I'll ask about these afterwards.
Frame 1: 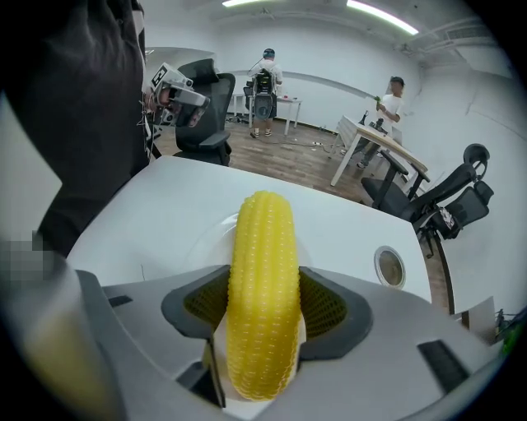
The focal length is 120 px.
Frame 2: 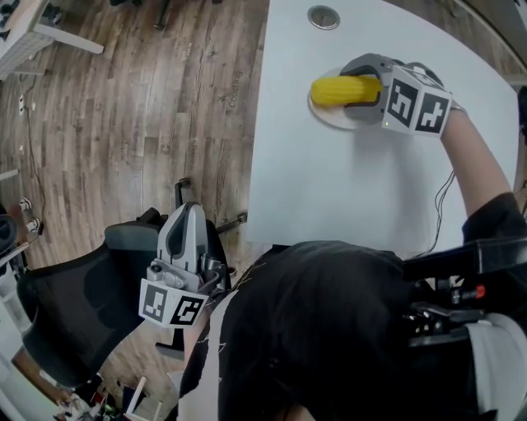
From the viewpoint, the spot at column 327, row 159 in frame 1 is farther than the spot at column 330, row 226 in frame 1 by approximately 182 centimetres.
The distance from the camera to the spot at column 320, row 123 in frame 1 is 316 centimetres.
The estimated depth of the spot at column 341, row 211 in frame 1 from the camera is 18 centimetres.
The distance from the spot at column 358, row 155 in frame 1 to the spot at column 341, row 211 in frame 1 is 316 centimetres.
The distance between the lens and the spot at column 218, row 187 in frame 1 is 19 centimetres.
